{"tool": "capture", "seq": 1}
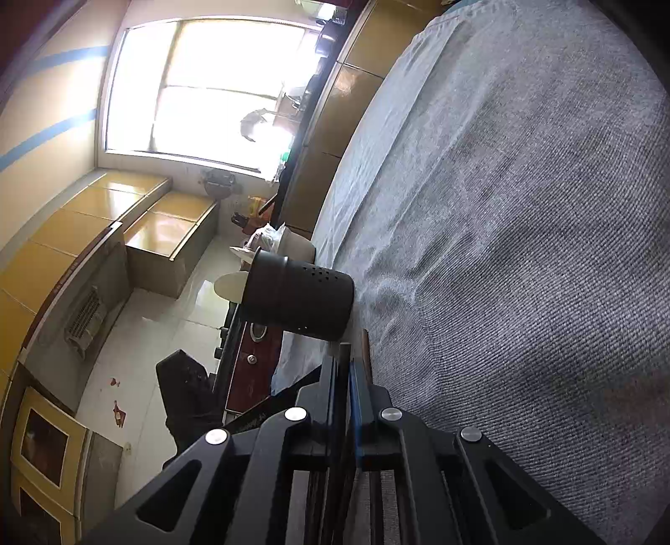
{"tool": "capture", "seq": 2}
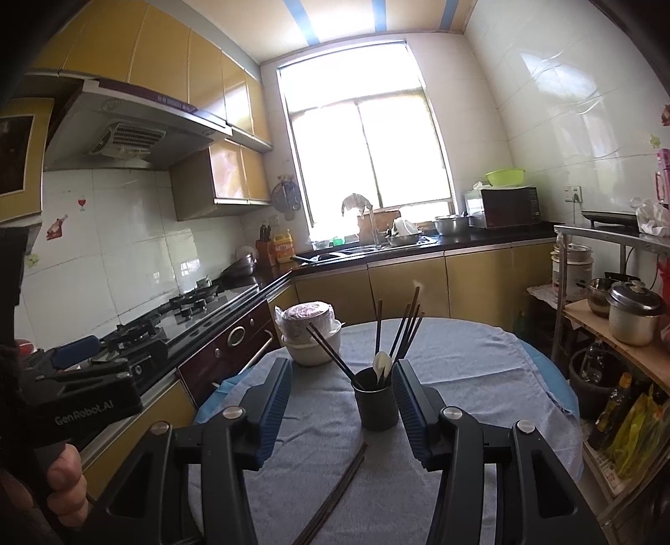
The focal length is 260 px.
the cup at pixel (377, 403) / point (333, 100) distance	84.5 inches.
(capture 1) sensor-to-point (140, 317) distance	46.3 inches.
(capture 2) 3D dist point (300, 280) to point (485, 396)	46.5 inches.
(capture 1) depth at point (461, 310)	3.9 inches.
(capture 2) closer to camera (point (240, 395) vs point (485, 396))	Point (485, 396).
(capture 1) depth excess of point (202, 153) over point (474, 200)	54.7 inches.
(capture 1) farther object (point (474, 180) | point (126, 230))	Point (126, 230).
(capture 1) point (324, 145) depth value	38.8 inches.
